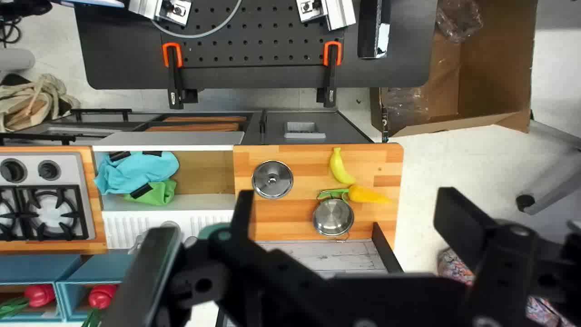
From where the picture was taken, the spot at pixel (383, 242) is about 0.72 m away.
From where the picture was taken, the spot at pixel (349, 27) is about 0.55 m away.
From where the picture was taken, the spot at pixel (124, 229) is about 0.83 m away.
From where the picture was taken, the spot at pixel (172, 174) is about 0.83 m away.
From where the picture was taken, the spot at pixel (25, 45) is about 1.21 m away.
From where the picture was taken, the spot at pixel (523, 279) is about 0.09 m away.
